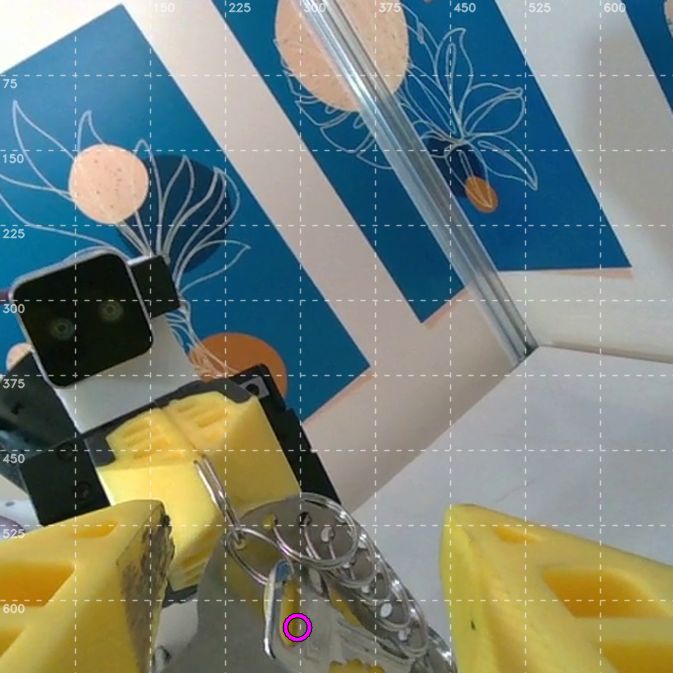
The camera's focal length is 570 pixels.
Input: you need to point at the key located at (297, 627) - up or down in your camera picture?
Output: Down.
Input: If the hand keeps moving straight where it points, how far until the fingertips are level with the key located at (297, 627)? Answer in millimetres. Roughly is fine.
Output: Roughly 14 mm.
